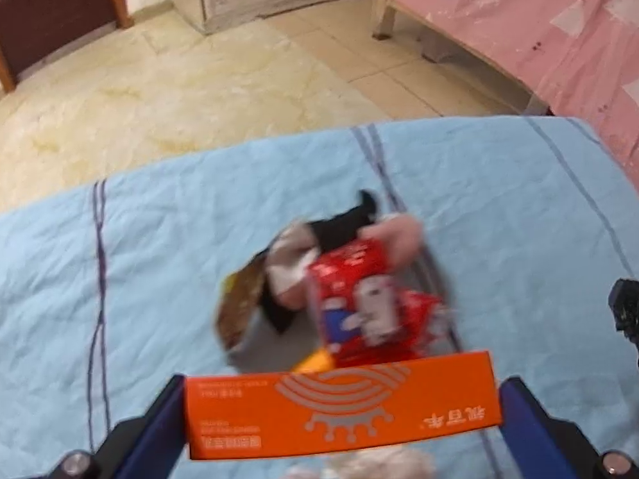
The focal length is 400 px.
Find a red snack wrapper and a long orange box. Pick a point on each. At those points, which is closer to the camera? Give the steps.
Red snack wrapper: pixel (372, 310), depth ≈ 17.3 cm
Long orange box: pixel (340, 415), depth ≈ 10.2 cm
Compare the depths: 10.2 < 17.3
Answer: long orange box
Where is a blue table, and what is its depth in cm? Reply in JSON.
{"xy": [83, 272], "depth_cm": 21.6}
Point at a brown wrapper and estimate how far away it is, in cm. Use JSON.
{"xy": [240, 301], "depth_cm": 17.7}
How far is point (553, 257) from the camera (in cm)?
24.8
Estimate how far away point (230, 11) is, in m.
1.647
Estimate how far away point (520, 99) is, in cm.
136.5
